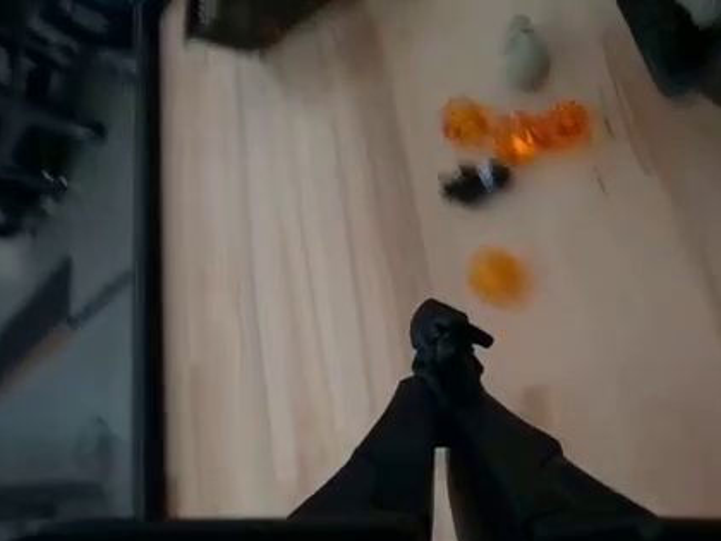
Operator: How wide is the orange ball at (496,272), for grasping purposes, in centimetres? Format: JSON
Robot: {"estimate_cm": 2.5}
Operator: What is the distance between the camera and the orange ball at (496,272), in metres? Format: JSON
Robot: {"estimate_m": 0.242}
